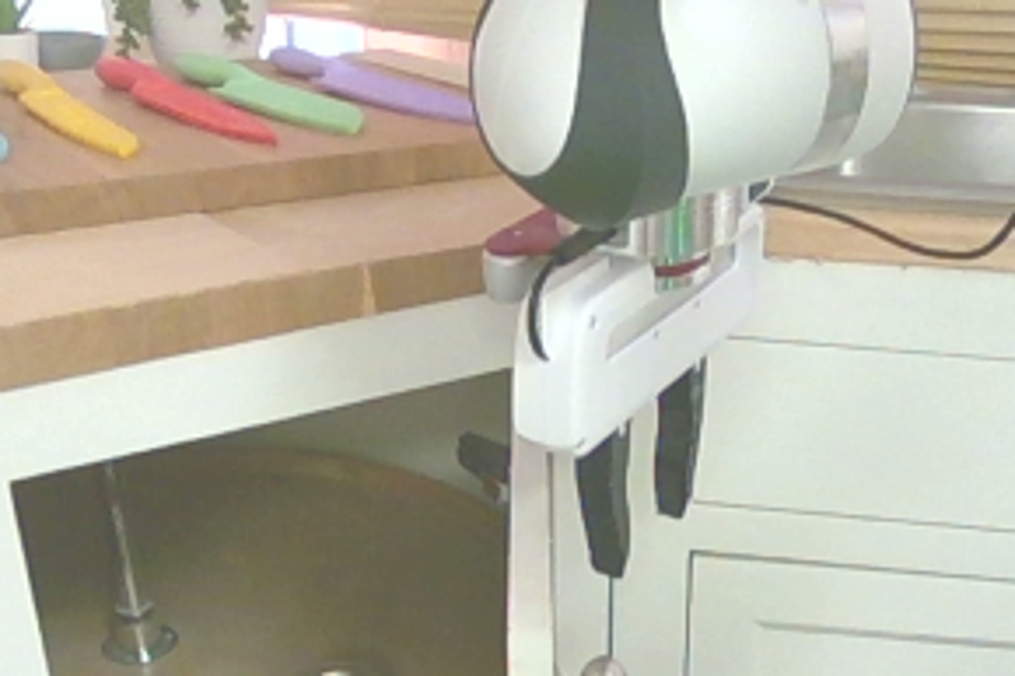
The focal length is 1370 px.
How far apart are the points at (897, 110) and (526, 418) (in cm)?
20.5
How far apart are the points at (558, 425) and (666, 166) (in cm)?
15.9
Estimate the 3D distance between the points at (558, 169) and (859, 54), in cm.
12.5
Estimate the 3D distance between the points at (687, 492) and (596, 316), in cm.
18.0
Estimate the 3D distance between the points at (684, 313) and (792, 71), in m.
0.198
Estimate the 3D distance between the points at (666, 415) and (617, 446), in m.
0.080
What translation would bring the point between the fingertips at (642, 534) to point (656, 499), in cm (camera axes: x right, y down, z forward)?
0.8, -2.0, 2.4
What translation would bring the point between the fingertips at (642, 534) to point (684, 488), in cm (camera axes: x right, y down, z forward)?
2.3, -2.5, 1.1
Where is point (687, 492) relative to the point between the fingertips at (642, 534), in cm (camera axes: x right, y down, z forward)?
2.5, -2.3, 1.2
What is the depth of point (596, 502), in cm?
69.0
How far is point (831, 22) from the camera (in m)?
0.497
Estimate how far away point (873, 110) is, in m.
0.527
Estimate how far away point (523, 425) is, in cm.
61.7
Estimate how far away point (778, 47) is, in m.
0.484
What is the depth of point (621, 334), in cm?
63.1
